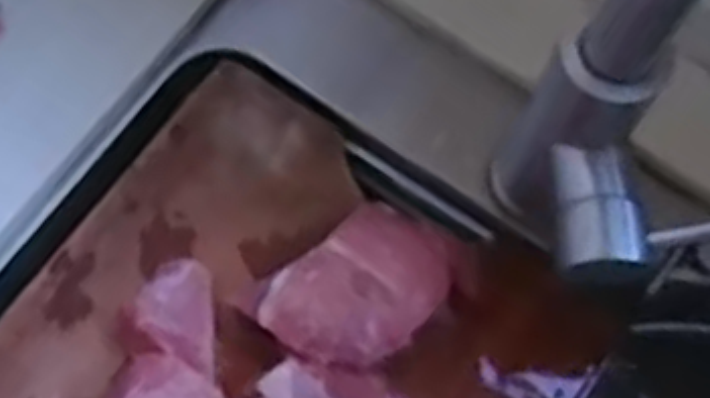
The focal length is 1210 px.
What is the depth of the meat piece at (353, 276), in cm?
56.1
